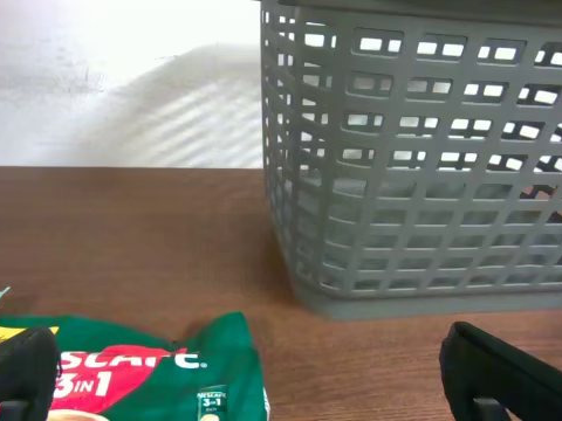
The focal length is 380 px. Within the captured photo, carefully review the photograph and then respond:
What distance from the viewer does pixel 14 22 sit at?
47.3cm

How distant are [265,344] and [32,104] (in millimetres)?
480

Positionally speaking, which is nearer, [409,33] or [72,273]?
[409,33]

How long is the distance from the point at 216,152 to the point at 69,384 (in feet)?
1.474

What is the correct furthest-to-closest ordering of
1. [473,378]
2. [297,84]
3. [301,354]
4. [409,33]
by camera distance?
[301,354], [297,84], [409,33], [473,378]

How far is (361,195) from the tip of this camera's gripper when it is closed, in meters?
0.179

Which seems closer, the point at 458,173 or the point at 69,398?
the point at 69,398

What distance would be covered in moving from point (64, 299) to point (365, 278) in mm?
266

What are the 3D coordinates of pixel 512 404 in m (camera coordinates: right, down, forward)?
(0.044, 0.037, 0.074)

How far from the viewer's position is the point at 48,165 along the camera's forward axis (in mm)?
566

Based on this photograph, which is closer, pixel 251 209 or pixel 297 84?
pixel 297 84

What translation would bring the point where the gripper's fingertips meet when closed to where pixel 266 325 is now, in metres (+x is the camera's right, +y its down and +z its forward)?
(-0.007, 0.067, 0.239)

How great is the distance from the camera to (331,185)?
25.3 centimetres

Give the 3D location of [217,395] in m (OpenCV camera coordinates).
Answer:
(-0.034, 0.099, 0.200)

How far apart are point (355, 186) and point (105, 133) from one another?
1.465 feet

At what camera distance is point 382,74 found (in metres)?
0.202

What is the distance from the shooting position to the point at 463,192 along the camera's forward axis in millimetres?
265

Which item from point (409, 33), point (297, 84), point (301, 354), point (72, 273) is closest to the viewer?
point (409, 33)

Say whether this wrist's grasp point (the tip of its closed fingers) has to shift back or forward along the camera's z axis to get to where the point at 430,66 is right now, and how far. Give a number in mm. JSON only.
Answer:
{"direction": "forward", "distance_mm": 104}

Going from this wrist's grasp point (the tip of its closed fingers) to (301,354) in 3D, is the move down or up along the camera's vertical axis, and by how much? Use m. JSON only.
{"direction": "down", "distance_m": 0.084}

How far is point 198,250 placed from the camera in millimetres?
419

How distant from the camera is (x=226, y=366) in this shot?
0.738ft

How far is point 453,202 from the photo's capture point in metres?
0.269

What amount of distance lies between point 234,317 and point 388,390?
0.129 m

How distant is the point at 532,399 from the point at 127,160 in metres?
0.602

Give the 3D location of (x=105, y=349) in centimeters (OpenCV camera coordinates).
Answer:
(-12.4, 9.8, 26.1)

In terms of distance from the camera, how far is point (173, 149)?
0.591 metres
